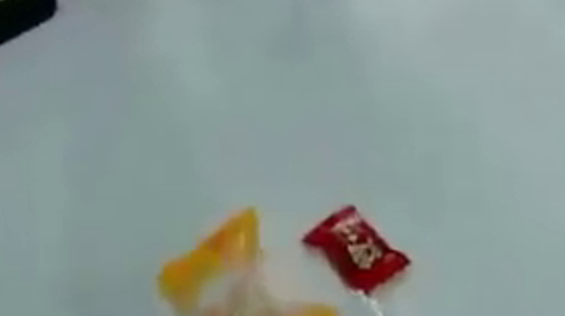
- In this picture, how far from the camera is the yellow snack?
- 0.155 metres
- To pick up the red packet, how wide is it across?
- 0.024 metres
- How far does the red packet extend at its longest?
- 0.040 metres
